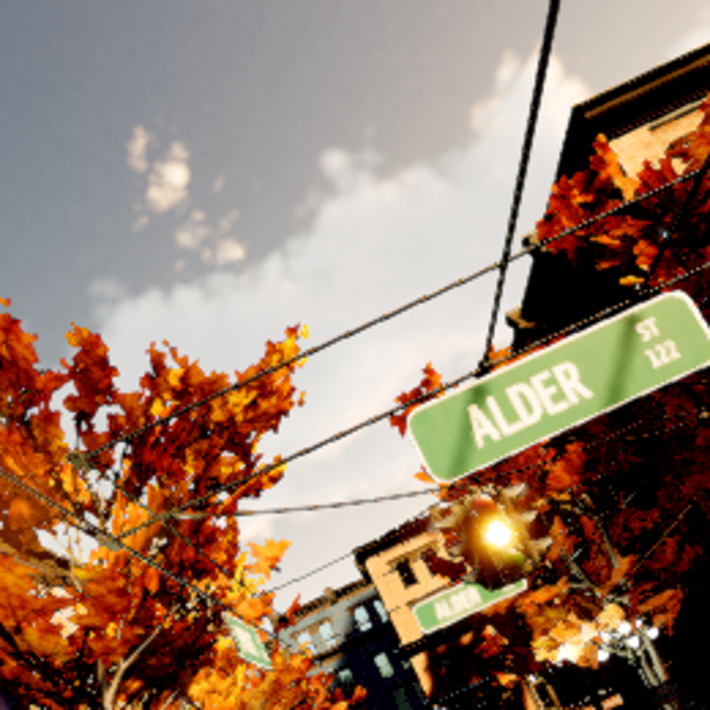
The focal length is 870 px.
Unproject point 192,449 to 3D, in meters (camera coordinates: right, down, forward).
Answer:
(-2.68, 1.62, 14.16)

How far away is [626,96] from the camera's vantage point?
70.0 ft

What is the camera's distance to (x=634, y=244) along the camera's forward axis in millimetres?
16875

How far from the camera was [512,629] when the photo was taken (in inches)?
1080

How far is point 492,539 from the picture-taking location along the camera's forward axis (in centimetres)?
816

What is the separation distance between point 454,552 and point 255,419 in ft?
22.8

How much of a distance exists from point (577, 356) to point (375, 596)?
6422 centimetres

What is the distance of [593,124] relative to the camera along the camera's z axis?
2131 centimetres

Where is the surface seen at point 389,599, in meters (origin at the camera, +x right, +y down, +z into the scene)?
(2.20, 16.12, 55.09)

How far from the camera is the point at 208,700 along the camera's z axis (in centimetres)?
1116

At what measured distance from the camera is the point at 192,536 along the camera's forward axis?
13.3 metres

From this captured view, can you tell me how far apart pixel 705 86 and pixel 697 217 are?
7307mm

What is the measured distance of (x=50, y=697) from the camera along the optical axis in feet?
40.5

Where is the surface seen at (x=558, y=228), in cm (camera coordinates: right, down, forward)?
(383, -220, 1774)

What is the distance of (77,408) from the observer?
1313 cm
